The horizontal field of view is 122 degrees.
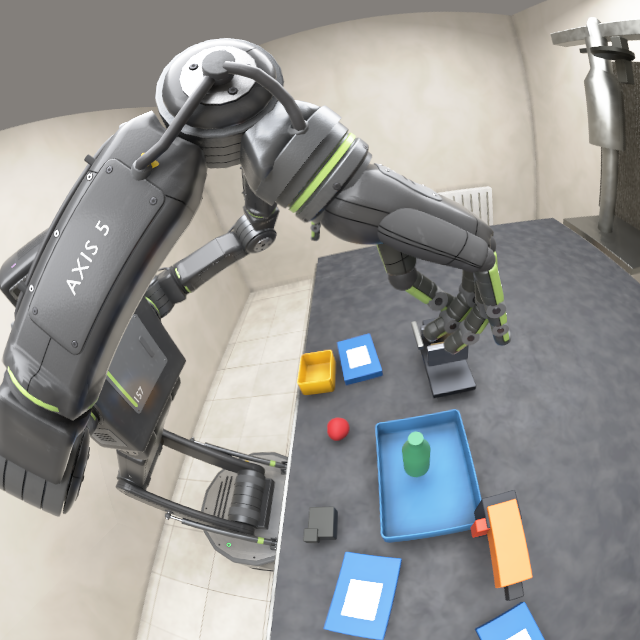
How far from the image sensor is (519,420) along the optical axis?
47.4 cm

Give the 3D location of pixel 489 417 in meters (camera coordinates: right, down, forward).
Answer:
(0.334, 0.192, 0.506)

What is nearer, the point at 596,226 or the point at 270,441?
the point at 596,226

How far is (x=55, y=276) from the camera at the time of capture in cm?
10.8

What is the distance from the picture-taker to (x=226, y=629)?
0.734 metres

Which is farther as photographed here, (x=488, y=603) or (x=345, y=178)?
(x=488, y=603)

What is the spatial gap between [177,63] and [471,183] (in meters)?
2.750

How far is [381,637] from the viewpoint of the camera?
24.4 centimetres

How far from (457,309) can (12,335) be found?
295mm

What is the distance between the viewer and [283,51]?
1.652 metres

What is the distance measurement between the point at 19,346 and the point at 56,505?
0.419 ft

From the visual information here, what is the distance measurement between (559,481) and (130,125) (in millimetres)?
677

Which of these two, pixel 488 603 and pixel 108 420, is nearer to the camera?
pixel 488 603

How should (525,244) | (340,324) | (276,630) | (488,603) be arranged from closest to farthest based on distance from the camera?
(488,603) < (276,630) < (340,324) < (525,244)

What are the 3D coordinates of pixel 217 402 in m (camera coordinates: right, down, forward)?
(-0.692, 0.557, 1.894)

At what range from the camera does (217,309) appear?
7.686ft

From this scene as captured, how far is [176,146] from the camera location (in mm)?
113

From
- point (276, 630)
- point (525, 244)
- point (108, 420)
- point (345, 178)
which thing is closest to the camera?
point (345, 178)

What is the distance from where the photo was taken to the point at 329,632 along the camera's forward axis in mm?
276

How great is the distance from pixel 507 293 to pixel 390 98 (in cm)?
197.8

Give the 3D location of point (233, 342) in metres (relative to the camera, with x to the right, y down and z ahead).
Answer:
(-0.716, 0.186, 2.409)

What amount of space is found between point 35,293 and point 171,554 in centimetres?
165.3

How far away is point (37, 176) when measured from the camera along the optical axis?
2.636 ft
